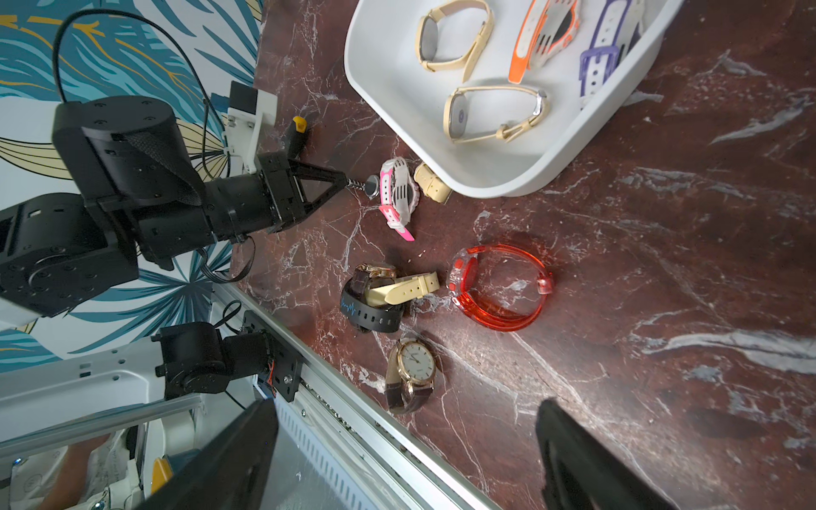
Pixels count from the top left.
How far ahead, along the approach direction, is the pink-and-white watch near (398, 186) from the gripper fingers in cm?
21.7cm
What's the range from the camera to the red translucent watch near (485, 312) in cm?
24.6cm
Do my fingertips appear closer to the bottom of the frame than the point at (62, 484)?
no
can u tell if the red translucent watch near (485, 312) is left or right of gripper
right
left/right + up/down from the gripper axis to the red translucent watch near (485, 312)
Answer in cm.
7.1cm right and 6.6cm down
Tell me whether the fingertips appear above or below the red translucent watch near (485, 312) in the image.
below
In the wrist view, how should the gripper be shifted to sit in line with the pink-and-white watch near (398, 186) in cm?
0.5cm left and 1.4cm up
